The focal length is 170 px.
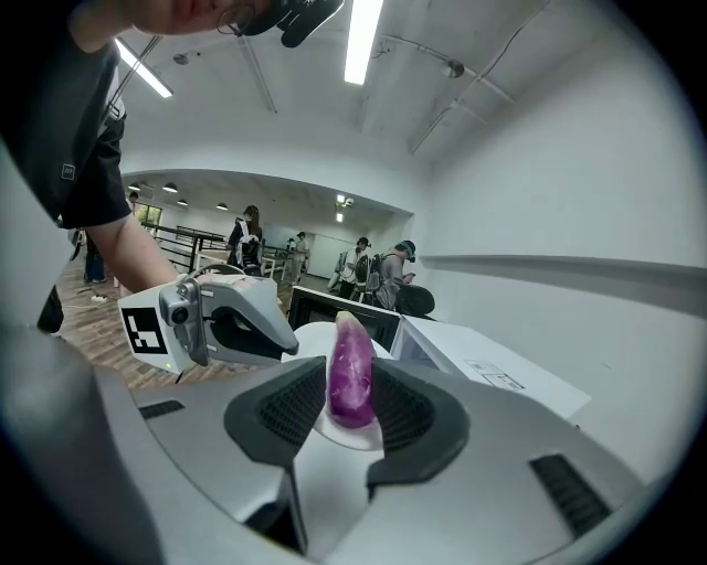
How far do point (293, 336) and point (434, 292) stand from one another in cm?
223.6

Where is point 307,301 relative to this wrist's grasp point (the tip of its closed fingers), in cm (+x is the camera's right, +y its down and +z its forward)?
(-13.2, 2.0, 41.3)

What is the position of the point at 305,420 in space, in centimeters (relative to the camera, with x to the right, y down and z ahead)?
(-2.5, 7.8, 7.4)

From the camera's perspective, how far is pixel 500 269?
1133 mm

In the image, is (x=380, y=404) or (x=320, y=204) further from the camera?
(x=320, y=204)

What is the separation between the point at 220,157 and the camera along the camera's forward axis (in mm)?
1918

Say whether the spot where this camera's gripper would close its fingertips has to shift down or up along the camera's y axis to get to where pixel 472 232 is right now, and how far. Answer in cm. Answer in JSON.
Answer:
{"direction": "up", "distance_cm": 51.7}

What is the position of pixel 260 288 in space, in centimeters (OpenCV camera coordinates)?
(-9.6, 1.0, 16.3)

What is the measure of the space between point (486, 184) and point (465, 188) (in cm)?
34.2

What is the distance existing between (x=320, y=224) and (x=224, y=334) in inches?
184.86

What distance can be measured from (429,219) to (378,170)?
1075mm

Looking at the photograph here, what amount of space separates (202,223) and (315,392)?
5.912m

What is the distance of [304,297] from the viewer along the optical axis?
0.518m

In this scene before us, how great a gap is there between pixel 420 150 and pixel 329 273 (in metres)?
3.605

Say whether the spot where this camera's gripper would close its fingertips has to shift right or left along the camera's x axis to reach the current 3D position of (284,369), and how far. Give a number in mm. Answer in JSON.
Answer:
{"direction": "left", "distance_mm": 29}

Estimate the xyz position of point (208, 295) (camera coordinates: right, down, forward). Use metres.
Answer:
(-0.143, 0.016, 0.136)

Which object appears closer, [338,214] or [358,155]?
[358,155]

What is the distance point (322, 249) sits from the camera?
15.134 ft

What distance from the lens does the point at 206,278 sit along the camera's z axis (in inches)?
5.61

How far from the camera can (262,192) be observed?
4.068 meters

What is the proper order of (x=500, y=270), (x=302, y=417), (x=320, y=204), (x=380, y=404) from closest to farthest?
(x=302, y=417) → (x=380, y=404) → (x=500, y=270) → (x=320, y=204)

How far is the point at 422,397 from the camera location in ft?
0.204

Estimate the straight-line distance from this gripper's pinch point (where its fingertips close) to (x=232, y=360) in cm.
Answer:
13.2

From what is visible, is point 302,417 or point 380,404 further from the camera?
point 380,404

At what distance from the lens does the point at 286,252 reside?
14.739 ft

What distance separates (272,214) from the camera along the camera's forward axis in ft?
14.005

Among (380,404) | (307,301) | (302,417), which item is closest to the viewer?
(302,417)
